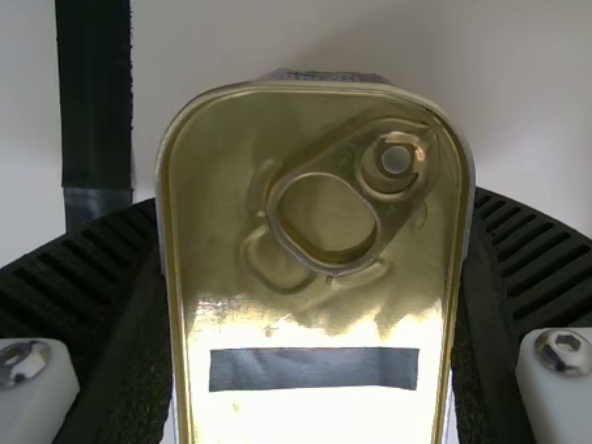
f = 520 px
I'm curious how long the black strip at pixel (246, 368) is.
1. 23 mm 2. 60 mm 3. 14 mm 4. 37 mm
4. 37 mm

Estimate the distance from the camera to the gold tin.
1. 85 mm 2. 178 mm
1. 85 mm

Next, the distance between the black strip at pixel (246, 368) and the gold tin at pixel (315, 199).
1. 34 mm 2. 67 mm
1. 34 mm

